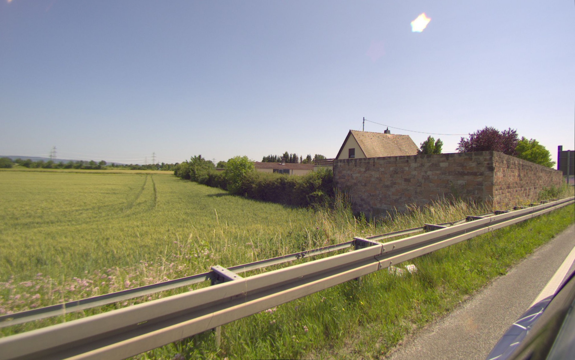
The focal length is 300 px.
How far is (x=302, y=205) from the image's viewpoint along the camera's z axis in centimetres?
1807

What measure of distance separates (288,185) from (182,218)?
28.3 feet

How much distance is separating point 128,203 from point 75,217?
709 cm

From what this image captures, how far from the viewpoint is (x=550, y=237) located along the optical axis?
7585 mm

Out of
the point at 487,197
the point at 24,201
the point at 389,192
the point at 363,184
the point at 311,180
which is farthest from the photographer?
the point at 24,201

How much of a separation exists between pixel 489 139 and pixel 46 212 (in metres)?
37.5

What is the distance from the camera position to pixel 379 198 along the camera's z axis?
1425 cm

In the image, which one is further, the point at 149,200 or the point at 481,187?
the point at 149,200

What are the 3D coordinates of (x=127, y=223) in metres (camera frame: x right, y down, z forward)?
(-6.40, 1.87, 12.20)

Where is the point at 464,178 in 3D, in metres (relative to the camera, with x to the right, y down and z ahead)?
(6.32, 0.05, 10.41)

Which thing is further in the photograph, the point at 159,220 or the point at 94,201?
the point at 94,201

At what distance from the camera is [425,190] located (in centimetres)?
1188

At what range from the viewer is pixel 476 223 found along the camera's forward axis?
17.5 feet

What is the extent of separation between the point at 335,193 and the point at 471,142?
22603mm

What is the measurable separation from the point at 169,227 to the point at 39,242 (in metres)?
3.49

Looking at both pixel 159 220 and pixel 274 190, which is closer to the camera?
pixel 159 220

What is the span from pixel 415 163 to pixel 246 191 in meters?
19.6

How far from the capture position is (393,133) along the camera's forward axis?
140 ft

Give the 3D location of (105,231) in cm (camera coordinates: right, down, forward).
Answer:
(-629, 186, 1052)

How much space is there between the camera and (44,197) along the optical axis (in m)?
24.2

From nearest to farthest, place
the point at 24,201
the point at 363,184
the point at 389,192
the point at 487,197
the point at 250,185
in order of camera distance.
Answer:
the point at 487,197 < the point at 389,192 < the point at 363,184 < the point at 24,201 < the point at 250,185

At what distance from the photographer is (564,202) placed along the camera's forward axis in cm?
1192

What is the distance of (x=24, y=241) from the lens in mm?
7838
